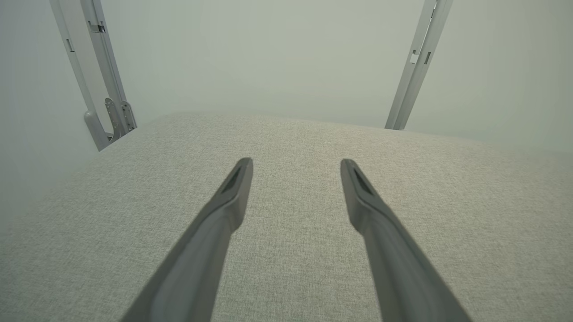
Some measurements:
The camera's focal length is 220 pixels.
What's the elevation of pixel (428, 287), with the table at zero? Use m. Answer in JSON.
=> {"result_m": 0.136}
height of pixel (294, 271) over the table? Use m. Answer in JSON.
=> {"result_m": 0.000}
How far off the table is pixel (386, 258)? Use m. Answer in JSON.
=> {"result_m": 0.133}
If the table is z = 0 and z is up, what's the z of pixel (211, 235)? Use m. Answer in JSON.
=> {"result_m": 0.132}
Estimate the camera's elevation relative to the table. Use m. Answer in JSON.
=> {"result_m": 0.194}
